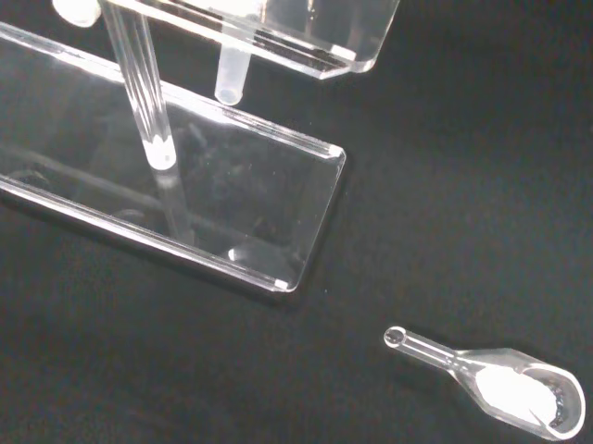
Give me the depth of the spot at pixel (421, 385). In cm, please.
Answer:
29.9
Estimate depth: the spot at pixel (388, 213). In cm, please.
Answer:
33.4
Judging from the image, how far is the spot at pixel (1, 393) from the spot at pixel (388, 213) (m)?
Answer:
0.224
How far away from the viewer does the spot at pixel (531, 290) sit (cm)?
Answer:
32.5
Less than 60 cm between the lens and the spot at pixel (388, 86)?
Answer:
Yes.
